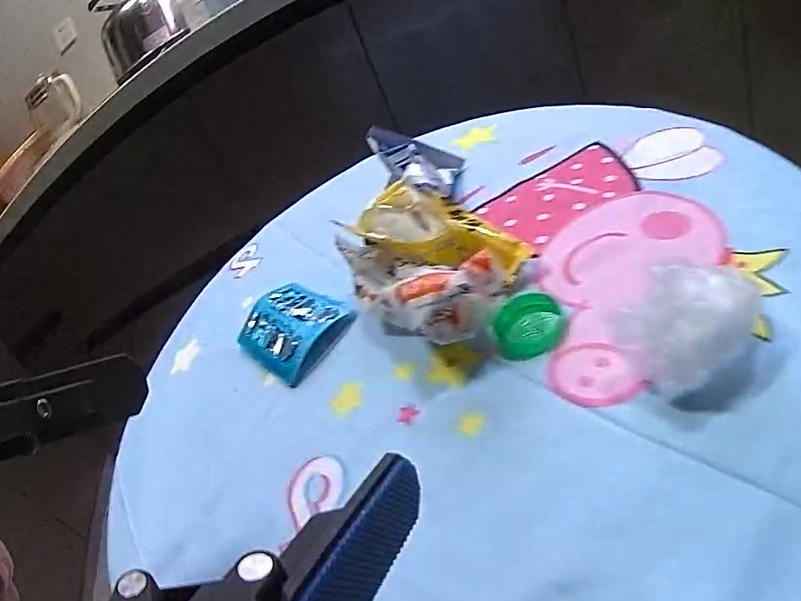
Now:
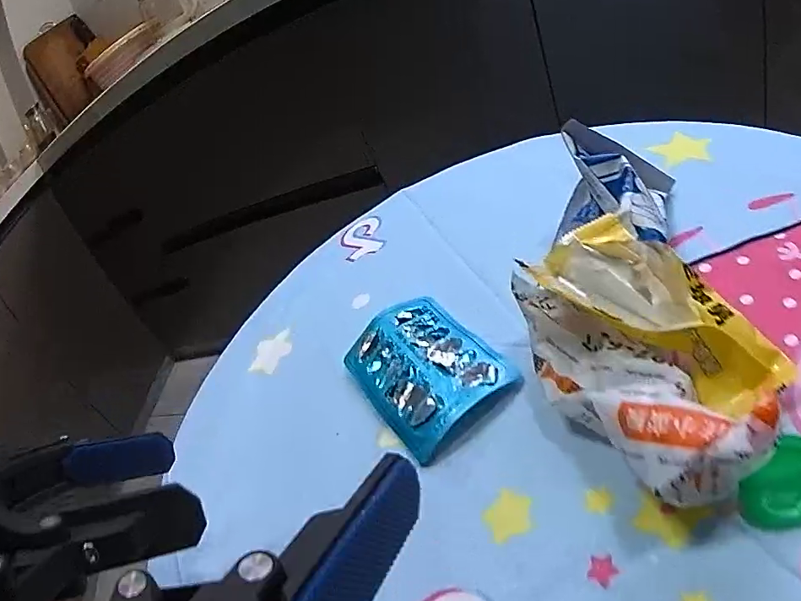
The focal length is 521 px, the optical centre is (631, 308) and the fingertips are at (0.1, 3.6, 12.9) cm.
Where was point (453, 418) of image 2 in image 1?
[308, 345]
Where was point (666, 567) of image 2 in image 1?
[450, 401]
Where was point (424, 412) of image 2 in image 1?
[289, 349]
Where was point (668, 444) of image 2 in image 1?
[420, 296]
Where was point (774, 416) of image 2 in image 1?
[488, 263]
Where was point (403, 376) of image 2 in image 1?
[276, 331]
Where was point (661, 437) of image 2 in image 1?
[416, 294]
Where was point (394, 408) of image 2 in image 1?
[271, 354]
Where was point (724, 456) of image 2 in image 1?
[452, 291]
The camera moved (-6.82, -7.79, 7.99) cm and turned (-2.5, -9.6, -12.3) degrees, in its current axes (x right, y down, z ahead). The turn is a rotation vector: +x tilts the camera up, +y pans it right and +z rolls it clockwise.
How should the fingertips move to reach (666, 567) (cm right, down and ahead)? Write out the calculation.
Match in image 1: (450, 401)
Lens distortion: too large to triangulate
Estimated depth: about 17.8 cm
Right of the camera: about 1.3 cm
Down from the camera: about 9.7 cm
Offset = (right, down, depth) - fingertips = (1.3, 9.7, 17.8) - (0.1, 3.6, 12.9) = (1.2, 6.1, 4.9) cm
Between the fingers? no
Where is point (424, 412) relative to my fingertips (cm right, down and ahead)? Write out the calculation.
Match in image 1: (289, 349)
Lens distortion: too large to triangulate
Estimated depth: about 23.0 cm
Right of the camera: about -9.8 cm
Down from the camera: about 4.9 cm
Offset = (right, down, depth) - fingertips = (-9.8, 4.9, 23.0) - (0.1, 3.6, 12.9) = (-9.9, 1.3, 10.1) cm
Between the fingers? no
